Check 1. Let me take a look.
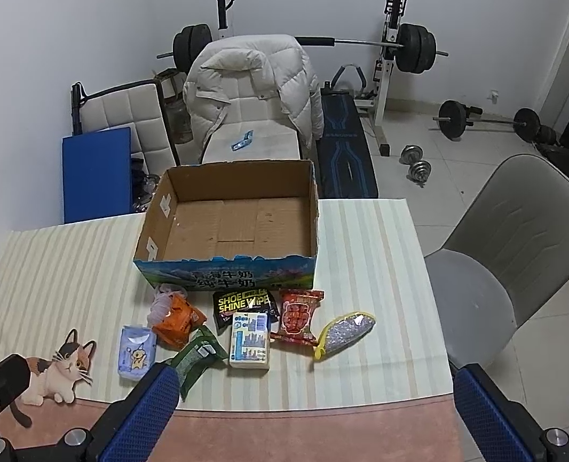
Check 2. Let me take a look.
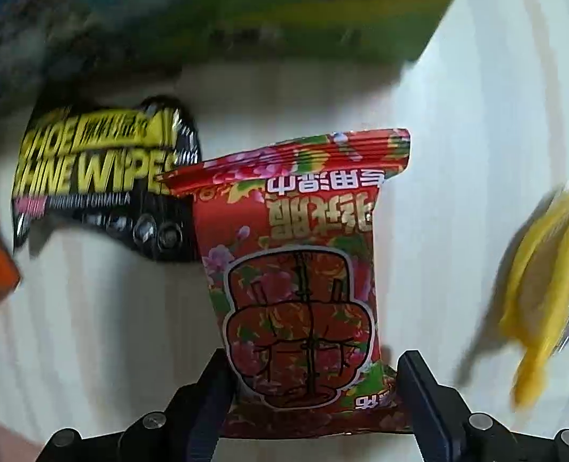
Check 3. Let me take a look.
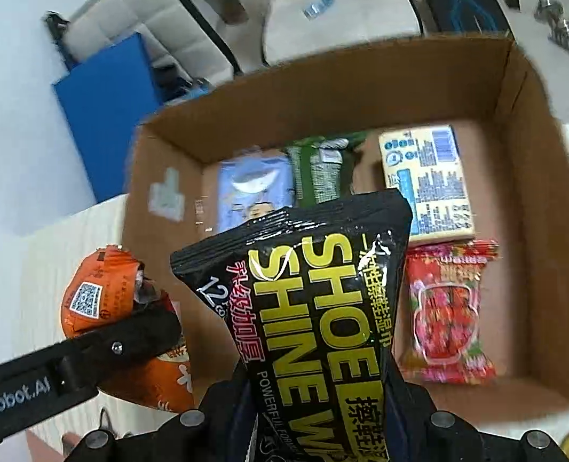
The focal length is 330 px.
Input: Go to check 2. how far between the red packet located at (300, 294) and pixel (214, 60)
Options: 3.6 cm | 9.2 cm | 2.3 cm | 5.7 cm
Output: 9.2 cm
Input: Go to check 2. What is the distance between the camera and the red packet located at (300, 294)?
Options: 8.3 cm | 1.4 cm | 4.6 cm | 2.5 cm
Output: 8.3 cm
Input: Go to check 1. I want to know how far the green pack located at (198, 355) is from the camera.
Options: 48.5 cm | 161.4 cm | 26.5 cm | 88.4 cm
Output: 48.5 cm
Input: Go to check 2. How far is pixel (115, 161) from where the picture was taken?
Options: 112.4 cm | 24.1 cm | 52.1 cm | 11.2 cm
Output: 11.2 cm
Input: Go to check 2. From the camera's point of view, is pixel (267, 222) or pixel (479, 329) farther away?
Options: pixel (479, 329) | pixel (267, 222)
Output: pixel (479, 329)
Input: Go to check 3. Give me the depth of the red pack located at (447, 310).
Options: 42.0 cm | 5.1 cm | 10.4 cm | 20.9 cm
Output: 20.9 cm
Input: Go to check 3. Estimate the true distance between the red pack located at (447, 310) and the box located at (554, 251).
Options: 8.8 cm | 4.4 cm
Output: 8.8 cm
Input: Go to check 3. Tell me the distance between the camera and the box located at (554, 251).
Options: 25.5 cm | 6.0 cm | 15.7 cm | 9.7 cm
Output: 15.7 cm
